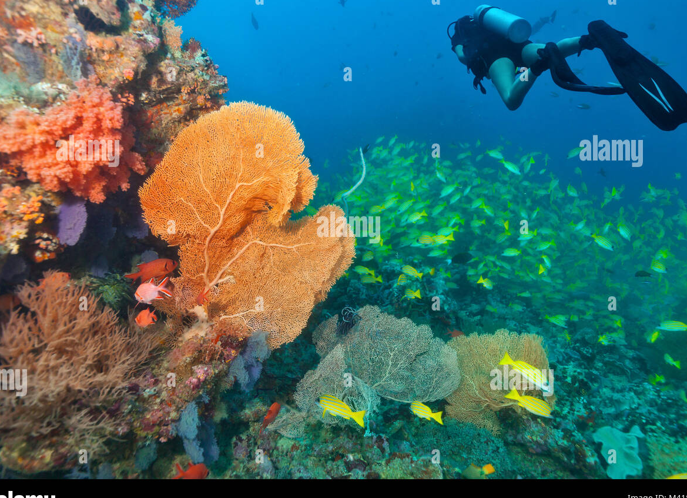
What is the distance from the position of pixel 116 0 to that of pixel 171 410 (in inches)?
228

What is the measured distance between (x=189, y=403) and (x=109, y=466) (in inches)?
31.8

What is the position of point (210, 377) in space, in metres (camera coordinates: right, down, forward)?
(-1.50, 1.46, 3.42)

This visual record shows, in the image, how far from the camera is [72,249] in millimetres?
3716

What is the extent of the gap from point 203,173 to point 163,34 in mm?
2956

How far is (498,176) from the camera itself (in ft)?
44.0

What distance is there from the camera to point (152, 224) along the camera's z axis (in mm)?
3697

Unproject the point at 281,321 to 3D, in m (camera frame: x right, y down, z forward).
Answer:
(-0.80, 0.95, 3.97)

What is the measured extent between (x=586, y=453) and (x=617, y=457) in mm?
569

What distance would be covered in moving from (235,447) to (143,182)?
3.79 m

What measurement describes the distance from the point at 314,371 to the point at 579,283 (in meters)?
10.1

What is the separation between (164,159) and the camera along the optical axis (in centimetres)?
370

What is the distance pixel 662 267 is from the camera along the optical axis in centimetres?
746

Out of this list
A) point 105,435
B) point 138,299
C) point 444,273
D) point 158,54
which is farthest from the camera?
point 444,273

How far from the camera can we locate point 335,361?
13.4 ft

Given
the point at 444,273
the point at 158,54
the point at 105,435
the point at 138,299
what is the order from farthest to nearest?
the point at 444,273 > the point at 158,54 > the point at 138,299 > the point at 105,435

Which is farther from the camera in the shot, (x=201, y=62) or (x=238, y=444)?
(x=201, y=62)

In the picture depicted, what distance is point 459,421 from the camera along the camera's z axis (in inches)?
190

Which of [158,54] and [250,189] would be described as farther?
[158,54]

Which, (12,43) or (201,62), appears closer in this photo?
(12,43)

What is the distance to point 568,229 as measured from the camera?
12194mm

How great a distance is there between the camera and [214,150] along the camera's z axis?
3.78 metres
